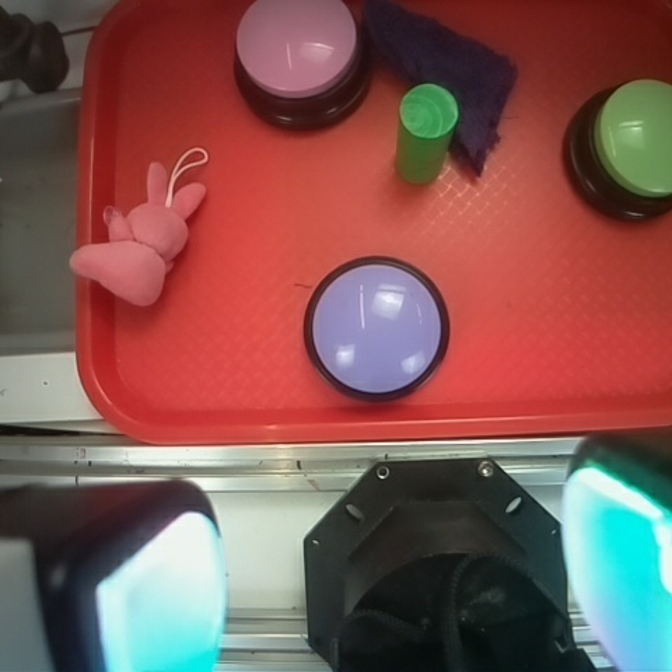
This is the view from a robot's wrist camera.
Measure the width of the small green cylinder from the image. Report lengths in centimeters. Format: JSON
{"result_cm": 2.9}

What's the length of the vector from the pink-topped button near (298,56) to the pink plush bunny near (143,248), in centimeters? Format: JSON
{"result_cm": 14.4}

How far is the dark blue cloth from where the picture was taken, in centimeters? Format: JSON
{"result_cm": 27.6}

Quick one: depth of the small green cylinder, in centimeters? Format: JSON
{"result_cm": 23.2}

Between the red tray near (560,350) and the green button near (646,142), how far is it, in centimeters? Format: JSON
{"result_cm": 13.4}

